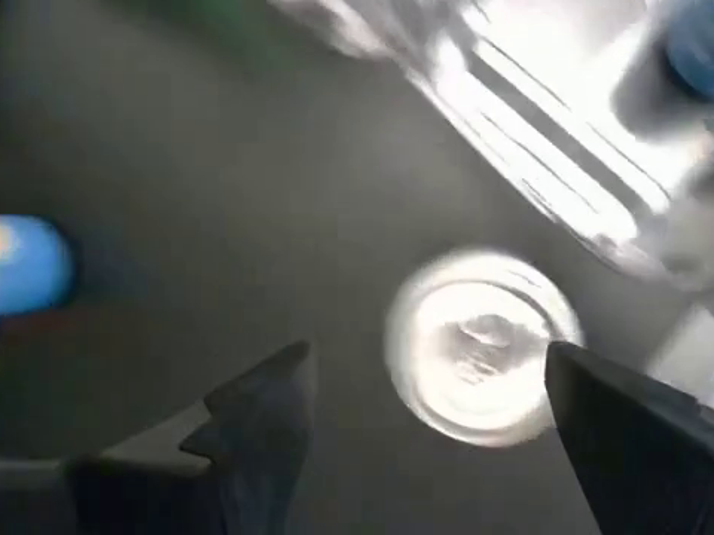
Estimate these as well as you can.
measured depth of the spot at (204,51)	12.2 in
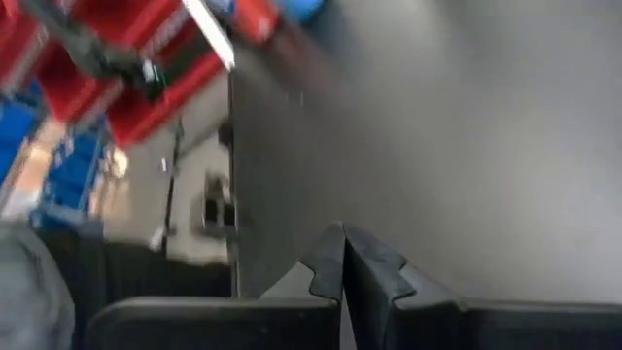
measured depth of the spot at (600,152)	7.2 in
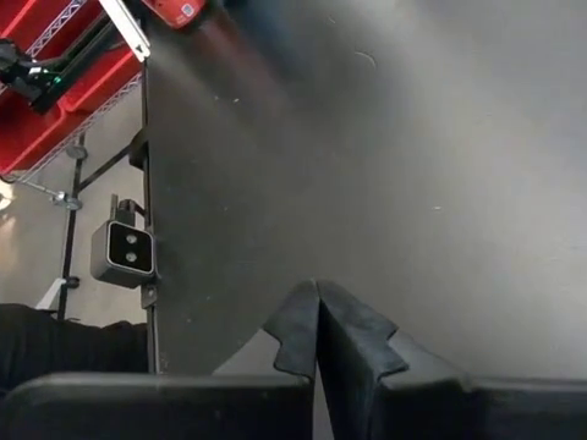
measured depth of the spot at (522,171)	8.3 in
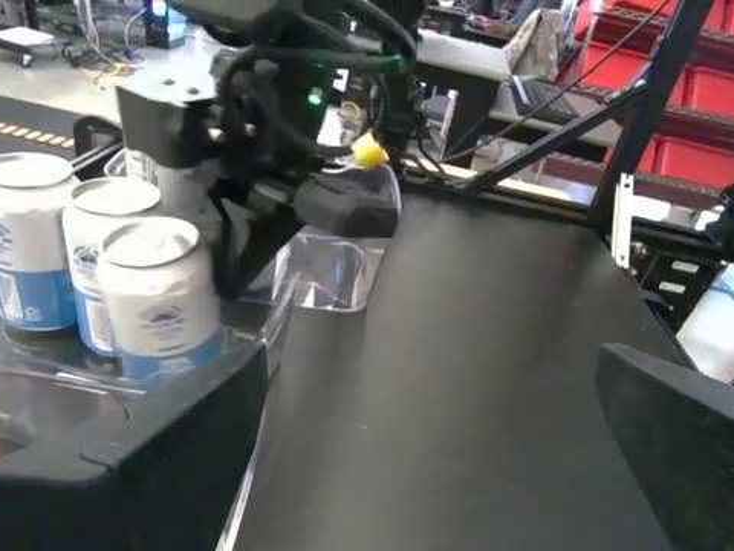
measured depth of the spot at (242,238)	11.8 in
